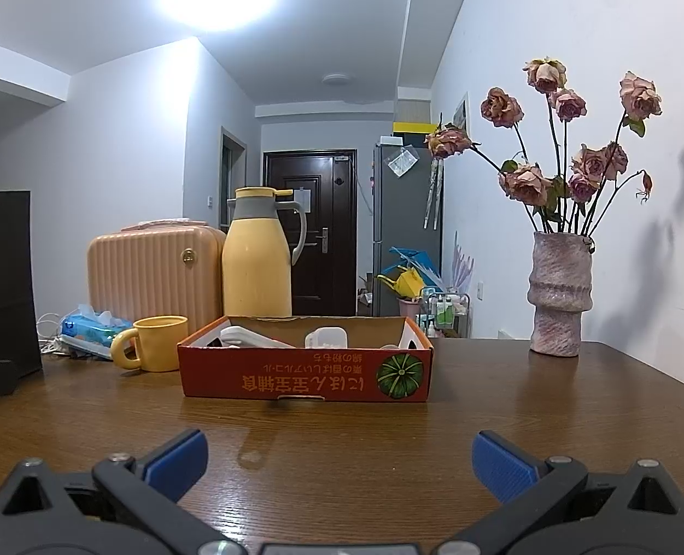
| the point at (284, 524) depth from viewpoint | 0.25 meters. |
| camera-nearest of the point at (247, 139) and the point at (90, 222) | The point at (90, 222). |
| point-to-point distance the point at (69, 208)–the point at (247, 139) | 2.25 meters. |
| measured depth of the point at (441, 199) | 3.27 meters. |
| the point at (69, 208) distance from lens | 2.97 meters. |
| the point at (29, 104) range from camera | 2.93 meters. |
